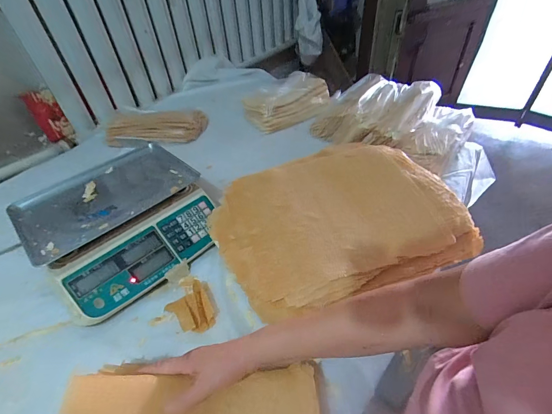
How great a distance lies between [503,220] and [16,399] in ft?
5.807

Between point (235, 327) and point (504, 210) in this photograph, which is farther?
point (504, 210)

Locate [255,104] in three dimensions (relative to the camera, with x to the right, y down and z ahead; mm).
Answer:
(-67, -333, 978)

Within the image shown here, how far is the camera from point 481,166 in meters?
0.968

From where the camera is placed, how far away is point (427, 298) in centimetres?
32.4

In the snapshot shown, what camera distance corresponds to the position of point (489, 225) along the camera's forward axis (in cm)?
139.3

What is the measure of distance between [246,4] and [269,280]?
1312 millimetres

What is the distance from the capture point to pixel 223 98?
122.3cm

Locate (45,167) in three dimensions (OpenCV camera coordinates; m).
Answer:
(-0.702, -0.120, 0.935)

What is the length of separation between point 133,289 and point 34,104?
763 millimetres

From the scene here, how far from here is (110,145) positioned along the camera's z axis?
977 mm

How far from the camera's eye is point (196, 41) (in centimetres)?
122.0

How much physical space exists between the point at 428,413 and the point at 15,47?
1295 mm

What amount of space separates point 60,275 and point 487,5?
225.3 cm

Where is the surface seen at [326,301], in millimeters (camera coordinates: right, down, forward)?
(73, 135, 421)

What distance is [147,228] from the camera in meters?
0.593

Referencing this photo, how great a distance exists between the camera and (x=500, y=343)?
0.245m

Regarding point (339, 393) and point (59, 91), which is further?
point (59, 91)

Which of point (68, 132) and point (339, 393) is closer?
point (339, 393)

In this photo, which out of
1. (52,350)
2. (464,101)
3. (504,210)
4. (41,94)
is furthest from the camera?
(464,101)

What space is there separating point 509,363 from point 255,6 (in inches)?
60.84

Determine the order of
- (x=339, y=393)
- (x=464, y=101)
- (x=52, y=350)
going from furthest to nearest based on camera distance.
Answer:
(x=464, y=101) > (x=52, y=350) > (x=339, y=393)

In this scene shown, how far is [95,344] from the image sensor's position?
1.698 feet
